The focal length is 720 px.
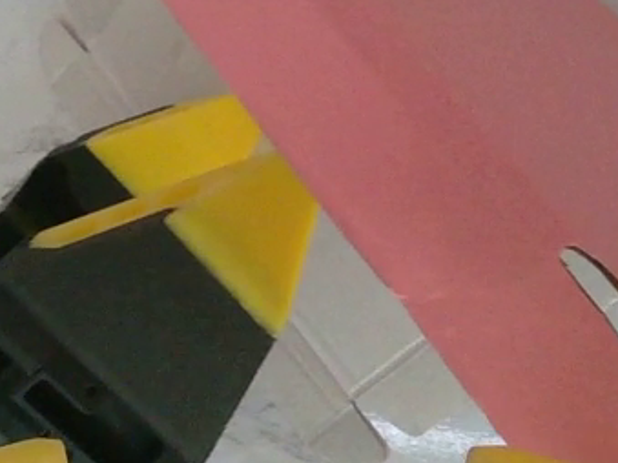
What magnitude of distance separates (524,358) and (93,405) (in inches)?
3.59

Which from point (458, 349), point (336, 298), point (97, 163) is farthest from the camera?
point (336, 298)

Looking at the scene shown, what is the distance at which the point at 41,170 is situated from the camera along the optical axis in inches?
9.79

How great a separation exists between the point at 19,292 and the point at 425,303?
7.8 centimetres

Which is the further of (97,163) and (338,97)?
(97,163)

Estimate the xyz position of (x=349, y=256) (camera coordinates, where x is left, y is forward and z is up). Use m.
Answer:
(-0.015, 0.270, -0.009)

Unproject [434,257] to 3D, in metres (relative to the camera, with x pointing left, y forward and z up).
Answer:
(-0.019, 0.114, -0.004)

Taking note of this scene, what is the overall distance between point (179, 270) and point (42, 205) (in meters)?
0.11

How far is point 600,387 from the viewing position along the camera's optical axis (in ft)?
0.35

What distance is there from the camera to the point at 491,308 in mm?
112

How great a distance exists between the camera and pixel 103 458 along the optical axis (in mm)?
160

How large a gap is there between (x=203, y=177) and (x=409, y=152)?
0.06m

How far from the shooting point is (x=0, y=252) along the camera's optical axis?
0.21m

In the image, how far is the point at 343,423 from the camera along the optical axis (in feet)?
0.93

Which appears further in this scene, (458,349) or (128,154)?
(128,154)

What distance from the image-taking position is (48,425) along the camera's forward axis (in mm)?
154

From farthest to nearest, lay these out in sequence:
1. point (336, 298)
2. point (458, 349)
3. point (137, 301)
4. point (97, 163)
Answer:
point (336, 298) > point (97, 163) > point (137, 301) > point (458, 349)

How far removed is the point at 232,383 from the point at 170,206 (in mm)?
39

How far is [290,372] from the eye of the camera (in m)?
0.29

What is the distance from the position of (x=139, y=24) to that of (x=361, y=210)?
0.709 ft

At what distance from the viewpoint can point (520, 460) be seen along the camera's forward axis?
86mm

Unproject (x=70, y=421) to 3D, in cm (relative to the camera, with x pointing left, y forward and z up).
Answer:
(5.3, 15.8, -4.3)

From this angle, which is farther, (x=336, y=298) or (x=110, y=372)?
(x=336, y=298)
